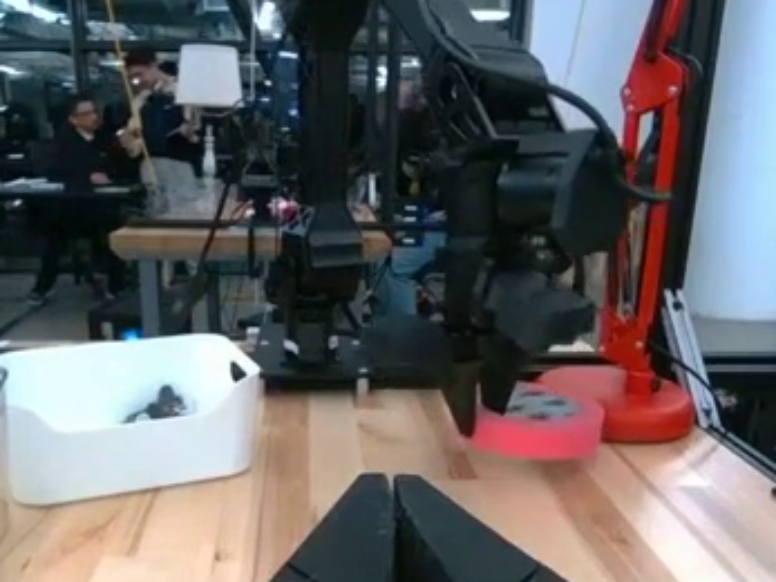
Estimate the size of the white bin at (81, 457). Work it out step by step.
Physical size: about 18.0 cm
Opposite edges: (4, 431), (258, 400)
Size in pixels = sqrt((258 - 4)^2 + (431 - 400)^2) = 256 px
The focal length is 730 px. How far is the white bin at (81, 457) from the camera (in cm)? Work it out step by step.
Depth = focal length * physical size / size in pixels = 730 * 18.0 / 256 = 51.3 cm
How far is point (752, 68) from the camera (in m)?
3.936
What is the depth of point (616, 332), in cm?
68.4
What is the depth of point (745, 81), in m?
3.969
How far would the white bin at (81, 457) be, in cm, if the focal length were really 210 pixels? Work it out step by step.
Depth = focal length * physical size / size in pixels = 210 * 18.0 / 256 = 14.8 cm
